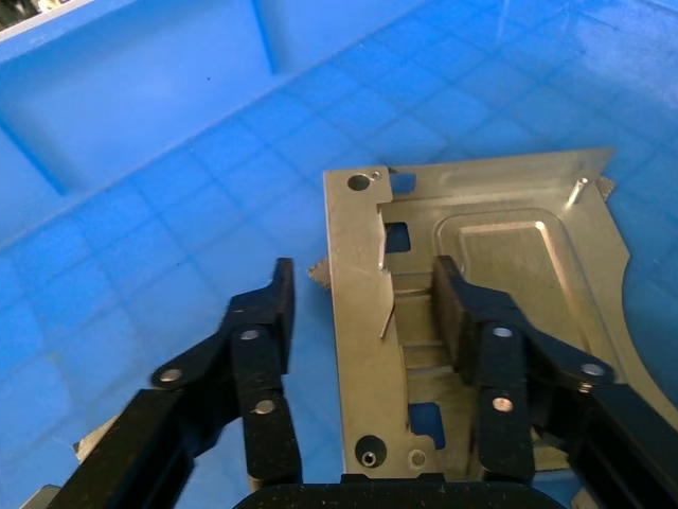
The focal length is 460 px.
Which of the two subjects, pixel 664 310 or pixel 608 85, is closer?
pixel 664 310

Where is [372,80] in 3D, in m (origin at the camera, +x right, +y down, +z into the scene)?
(0.020, -0.105, 0.280)

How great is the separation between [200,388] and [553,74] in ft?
0.864

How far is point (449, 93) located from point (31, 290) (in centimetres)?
24.6

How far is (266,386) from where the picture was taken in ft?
0.335

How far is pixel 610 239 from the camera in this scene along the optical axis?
0.193m

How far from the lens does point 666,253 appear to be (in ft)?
0.657

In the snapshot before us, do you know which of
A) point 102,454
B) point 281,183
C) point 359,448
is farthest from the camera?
point 281,183

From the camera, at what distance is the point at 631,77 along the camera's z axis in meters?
0.262

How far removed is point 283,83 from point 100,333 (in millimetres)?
178

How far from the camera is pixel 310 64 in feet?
0.945

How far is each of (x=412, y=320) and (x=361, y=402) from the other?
0.046 meters

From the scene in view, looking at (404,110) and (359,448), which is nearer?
(359,448)

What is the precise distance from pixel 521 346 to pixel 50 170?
23.1 cm

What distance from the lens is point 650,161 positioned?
0.229m

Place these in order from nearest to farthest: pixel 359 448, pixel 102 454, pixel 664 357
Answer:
pixel 102 454
pixel 359 448
pixel 664 357

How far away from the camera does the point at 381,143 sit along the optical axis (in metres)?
0.252

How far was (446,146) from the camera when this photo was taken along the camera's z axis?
0.811ft

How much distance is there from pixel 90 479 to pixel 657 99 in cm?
30.3

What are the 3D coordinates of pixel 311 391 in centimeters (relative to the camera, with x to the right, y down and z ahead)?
(-1.1, 5.4, 18.2)

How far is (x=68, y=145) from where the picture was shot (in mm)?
226

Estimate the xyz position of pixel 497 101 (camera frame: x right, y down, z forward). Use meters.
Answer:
(0.089, -0.086, 0.262)

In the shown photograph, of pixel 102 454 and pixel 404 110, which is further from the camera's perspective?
pixel 404 110
